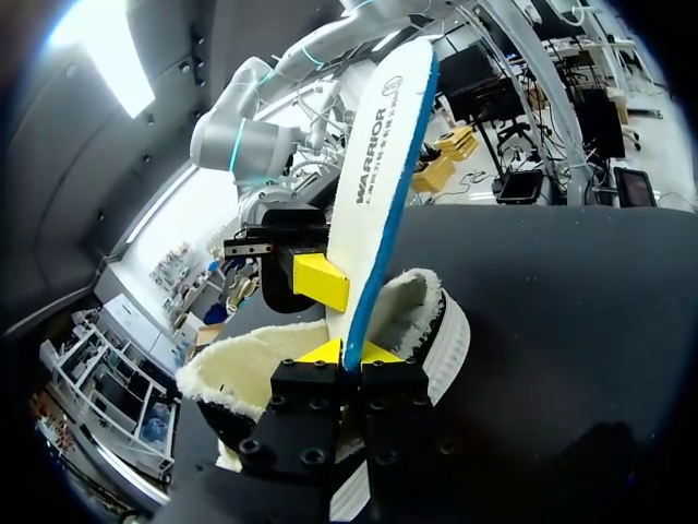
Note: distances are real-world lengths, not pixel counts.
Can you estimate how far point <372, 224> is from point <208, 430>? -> 402mm
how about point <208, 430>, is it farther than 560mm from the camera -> nope
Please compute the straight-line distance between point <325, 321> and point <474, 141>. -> 3007mm
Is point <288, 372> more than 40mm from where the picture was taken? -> yep
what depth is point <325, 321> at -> 153mm
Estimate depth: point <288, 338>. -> 132mm
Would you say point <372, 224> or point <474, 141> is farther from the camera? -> point <474, 141>
